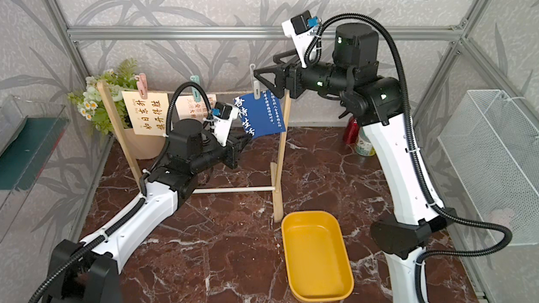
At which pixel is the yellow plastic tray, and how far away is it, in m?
(315, 235), 0.945 m
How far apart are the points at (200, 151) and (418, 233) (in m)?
0.419
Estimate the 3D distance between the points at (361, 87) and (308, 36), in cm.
13.9
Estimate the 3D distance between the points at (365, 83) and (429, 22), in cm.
60.6
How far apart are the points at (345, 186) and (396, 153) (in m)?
0.566
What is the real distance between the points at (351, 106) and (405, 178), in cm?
14.4
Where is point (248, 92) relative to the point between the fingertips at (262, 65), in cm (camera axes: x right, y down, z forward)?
-3.0, 5.2, 2.5
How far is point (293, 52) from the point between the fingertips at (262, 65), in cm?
6.9
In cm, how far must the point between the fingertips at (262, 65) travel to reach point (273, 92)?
8.1
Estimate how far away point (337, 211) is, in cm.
99.4
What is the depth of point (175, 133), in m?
0.616
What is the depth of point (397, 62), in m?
0.521
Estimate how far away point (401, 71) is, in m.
0.517
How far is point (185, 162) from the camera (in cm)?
63.0
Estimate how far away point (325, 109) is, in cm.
122.6
